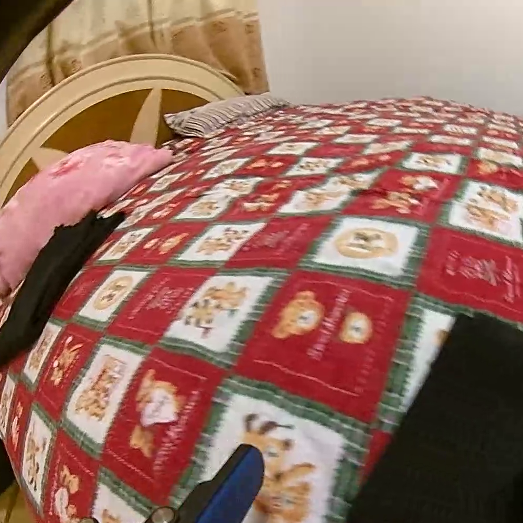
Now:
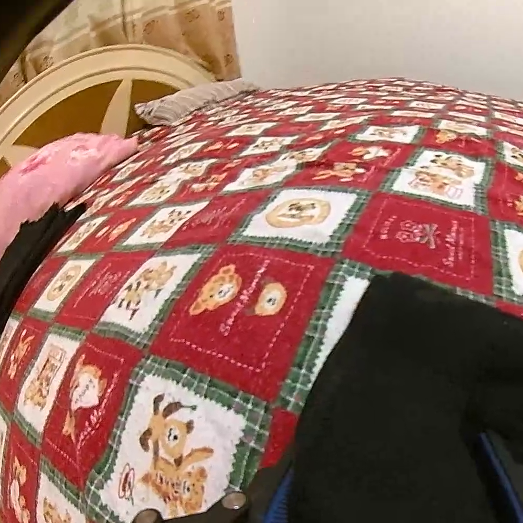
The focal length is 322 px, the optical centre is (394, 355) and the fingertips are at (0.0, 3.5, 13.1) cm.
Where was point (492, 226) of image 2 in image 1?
out of view
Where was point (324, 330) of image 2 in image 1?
[410, 358]
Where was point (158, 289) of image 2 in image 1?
[232, 309]
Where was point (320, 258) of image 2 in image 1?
[397, 290]
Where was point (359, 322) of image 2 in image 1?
[448, 356]
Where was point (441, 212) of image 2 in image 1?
[496, 249]
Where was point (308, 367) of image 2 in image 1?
[399, 391]
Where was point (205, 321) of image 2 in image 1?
[292, 345]
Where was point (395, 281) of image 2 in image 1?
[481, 322]
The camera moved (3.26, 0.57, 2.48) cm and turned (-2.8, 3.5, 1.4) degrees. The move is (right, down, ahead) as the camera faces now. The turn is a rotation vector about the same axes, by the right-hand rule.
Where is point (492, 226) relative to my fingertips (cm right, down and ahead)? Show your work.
In image 1: out of view, so can't triangulate
Depth by eye ≈ 22.4 cm
Right of the camera ≈ 7.5 cm
Down from the camera ≈ -9.9 cm
Offset = (right, down, depth) − fingertips = (7.5, -9.9, 22.4) − (0.0, 3.5, 13.1) = (7.5, -13.4, 9.3) cm
Between the fingers? no
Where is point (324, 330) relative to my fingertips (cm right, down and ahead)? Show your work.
In image 1: (410, 358)
Lens distortion: small
Without the rotation = (410, 358) rotated by (2.8, -3.5, -1.4) degrees = (390, 342)
Disparity in x = 390 − 324 = 66 px
Pixels from centre = 390 − 394 = -4 px
Depth = (focal length × move right − pixels from centre × move ahead) / disparity = (322 × 3.26 − (-4) × 2.48) / 66 = (1049.72 − (-9.92)) / 66 = 1059.64 / 66 = 16.1 cm
Right of the camera = (x − centre x) × depth / focal length = (324 − 394) × 16.1 / 322 = -3.5 cm
Down from the camera = (y − centre y) × depth / focal length = (330 − 355) × 16.1 / 322 = -1.3 cm
Offset = (right, down, depth) − fingertips = (-3.5, -1.3, 16.1) − (0.0, 3.5, 13.1) = (-3.5, -4.8, 3.0) cm
Between the fingers? no
